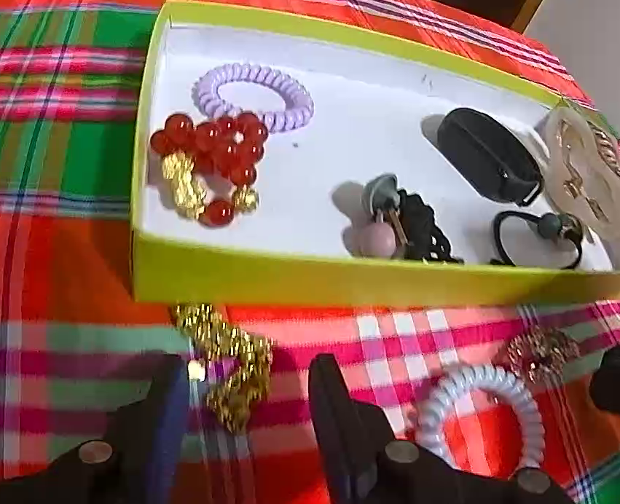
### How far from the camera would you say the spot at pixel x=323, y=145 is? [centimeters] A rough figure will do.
20 cm.

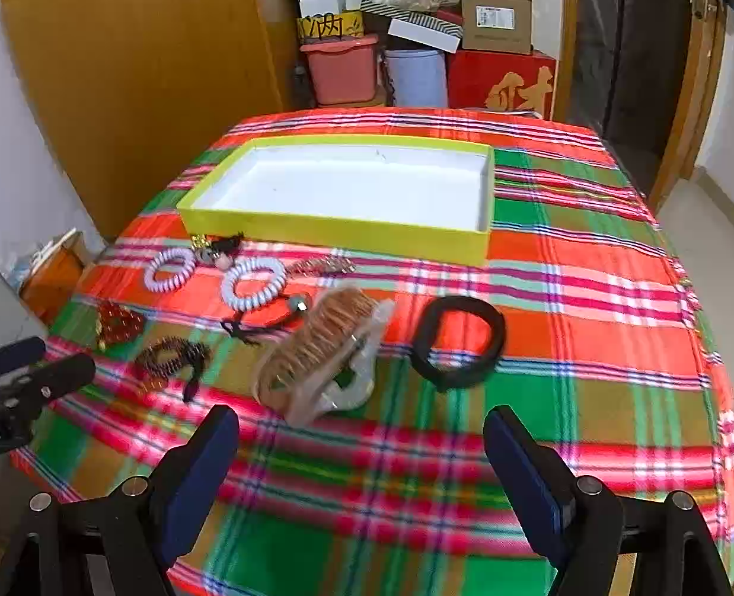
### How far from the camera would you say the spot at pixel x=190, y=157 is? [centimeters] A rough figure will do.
89 cm.

